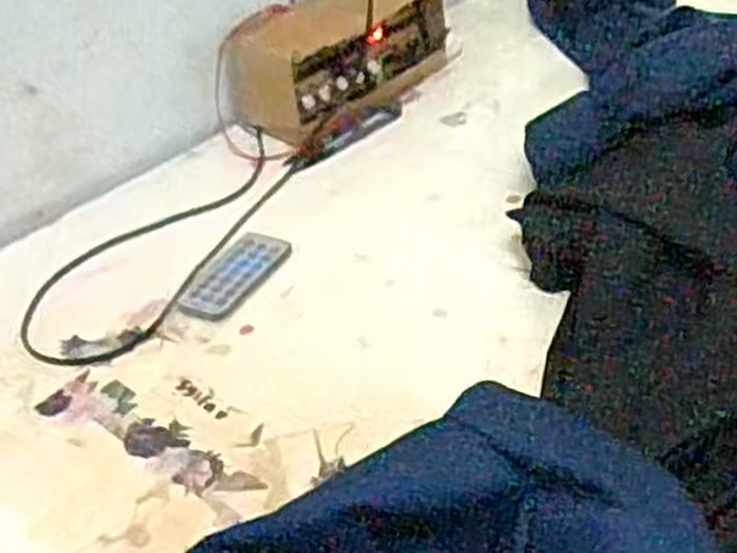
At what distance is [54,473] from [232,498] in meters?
0.10

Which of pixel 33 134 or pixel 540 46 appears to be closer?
pixel 33 134

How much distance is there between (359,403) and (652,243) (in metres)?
0.19

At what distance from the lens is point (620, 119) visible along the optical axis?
59.2cm

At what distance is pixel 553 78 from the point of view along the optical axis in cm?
81.2

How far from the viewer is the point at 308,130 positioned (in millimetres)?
763

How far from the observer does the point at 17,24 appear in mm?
690

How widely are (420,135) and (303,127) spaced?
91 millimetres

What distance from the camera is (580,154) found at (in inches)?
23.14

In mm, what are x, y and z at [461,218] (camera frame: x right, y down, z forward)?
(66, -40, 660)

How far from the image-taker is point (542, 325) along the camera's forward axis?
22.53 inches

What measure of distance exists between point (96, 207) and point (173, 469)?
277mm

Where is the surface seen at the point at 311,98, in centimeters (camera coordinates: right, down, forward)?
(-4.2, -13.8, 76.9)

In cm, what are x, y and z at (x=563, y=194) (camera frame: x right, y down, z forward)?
(12.1, -5.0, 57.4)

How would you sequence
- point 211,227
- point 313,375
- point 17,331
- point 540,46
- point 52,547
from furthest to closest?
point 540,46 → point 211,227 → point 17,331 → point 313,375 → point 52,547

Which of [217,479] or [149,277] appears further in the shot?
[149,277]

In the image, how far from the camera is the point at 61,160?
2.422 ft

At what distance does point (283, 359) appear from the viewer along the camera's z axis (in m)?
0.58

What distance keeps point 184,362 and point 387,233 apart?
168mm

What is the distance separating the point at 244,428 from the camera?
1.782 feet

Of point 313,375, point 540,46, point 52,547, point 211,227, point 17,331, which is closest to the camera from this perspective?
point 52,547
